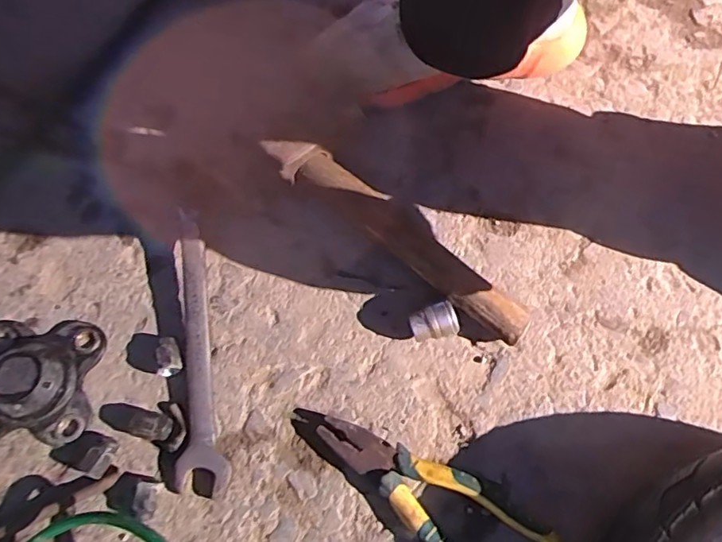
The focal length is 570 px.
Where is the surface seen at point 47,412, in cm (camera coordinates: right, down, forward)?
(-24.1, 10.9, 45.9)

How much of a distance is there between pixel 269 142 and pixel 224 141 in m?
0.073

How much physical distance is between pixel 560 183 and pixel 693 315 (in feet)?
0.543

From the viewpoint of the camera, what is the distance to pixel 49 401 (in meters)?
0.459

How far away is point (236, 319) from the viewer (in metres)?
0.497

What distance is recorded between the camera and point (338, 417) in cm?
46.6

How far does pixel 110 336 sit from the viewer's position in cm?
48.9

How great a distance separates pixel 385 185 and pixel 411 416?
21.0 cm

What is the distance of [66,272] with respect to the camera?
516mm

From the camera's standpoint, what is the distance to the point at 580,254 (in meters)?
0.508

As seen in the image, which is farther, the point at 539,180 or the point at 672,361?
the point at 539,180

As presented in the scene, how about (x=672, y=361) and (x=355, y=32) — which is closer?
(x=672, y=361)

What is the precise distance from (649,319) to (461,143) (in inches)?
9.36

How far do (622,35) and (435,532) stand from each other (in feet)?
1.733

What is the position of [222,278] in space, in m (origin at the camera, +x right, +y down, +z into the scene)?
(-0.121, 0.007, 0.510)

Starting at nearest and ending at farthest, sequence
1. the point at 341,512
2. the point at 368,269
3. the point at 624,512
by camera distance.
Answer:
the point at 624,512 < the point at 341,512 < the point at 368,269

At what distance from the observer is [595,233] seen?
20.34 inches

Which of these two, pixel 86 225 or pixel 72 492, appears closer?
pixel 72 492

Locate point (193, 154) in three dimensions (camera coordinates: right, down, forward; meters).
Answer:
(-0.148, -0.103, 0.520)

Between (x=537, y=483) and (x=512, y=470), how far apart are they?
0.020 meters

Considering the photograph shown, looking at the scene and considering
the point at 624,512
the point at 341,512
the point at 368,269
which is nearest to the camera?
the point at 624,512

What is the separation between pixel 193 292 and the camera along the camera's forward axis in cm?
48.3

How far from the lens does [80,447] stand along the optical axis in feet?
1.509
